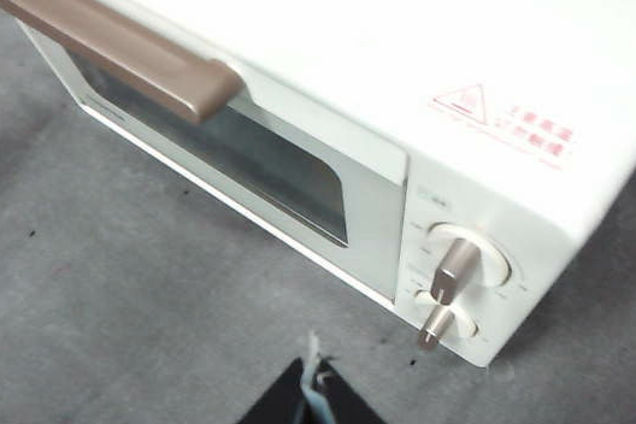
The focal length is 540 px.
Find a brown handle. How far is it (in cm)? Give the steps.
Location: (116, 51)
Endpoints: (97, 64), (124, 17)
Size in pixels = √((124 - 97)² + (64 - 17)²) = 54 px
True size ≈ 2.3 cm
Distance from the camera = focal length × true size / size in pixels = 540 × 2.3 / 54 = 23.0 cm
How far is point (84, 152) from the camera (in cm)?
44.2
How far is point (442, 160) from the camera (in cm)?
18.4
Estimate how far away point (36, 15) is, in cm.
23.6
